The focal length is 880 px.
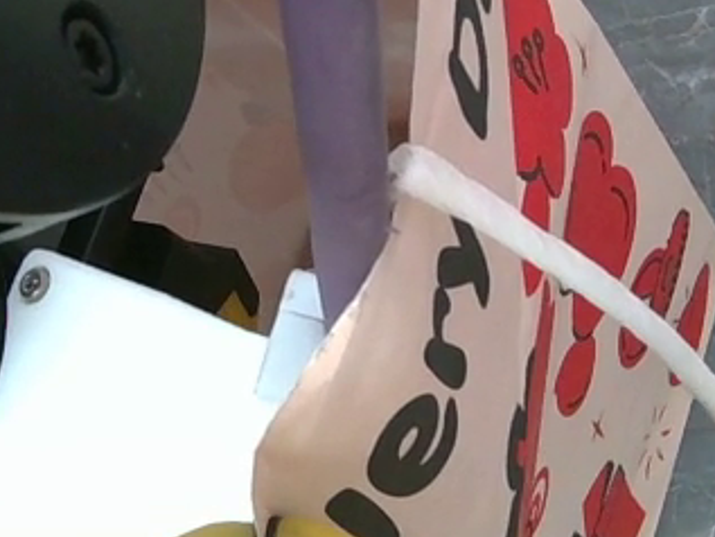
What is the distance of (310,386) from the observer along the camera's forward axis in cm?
9.3

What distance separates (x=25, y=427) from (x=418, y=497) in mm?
62

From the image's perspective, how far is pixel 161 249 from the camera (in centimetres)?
16.4

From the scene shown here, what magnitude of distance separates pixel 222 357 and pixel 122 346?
0.68 inches

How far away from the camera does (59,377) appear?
0.436 feet

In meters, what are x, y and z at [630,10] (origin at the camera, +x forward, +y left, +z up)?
(0.386, -0.116, 0.111)

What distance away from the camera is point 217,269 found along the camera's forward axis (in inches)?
7.16

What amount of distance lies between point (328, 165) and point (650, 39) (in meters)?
0.33

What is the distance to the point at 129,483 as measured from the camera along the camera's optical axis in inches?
4.90

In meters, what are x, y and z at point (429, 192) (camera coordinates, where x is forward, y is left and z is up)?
(0.106, -0.008, 0.009)

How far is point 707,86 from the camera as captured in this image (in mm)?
368

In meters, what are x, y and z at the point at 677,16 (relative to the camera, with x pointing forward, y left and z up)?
(0.380, -0.134, 0.106)

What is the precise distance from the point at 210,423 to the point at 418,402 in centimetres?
3.0

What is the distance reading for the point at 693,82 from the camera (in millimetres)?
370

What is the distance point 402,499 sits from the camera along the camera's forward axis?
11.1 cm

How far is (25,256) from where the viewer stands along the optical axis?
0.14 meters

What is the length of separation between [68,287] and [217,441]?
1.44 inches

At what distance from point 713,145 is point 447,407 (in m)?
0.28

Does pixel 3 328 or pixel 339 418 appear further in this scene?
pixel 3 328
